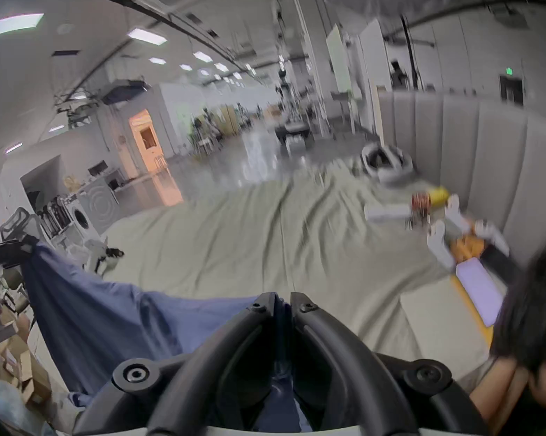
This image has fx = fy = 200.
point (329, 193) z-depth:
0.739 meters
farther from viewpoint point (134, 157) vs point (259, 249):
point (134, 157)
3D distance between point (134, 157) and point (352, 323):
8.477 meters
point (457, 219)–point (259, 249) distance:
0.597 meters
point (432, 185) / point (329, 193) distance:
0.410 meters
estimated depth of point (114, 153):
5.543 meters
